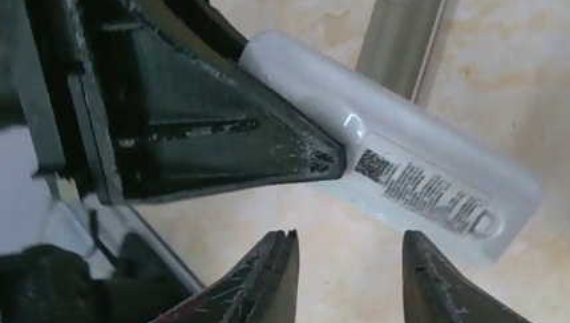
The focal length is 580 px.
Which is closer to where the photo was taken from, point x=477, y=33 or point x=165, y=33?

point x=165, y=33

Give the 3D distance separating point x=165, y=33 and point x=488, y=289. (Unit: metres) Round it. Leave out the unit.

0.22

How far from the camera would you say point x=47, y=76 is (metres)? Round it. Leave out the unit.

0.20

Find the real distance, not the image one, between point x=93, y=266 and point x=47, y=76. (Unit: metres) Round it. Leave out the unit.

0.49

